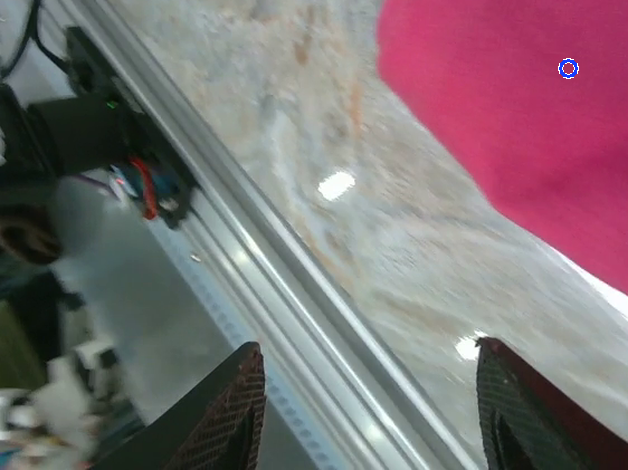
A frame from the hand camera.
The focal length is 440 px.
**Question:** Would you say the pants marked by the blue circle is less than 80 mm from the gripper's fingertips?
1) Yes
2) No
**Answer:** 2)

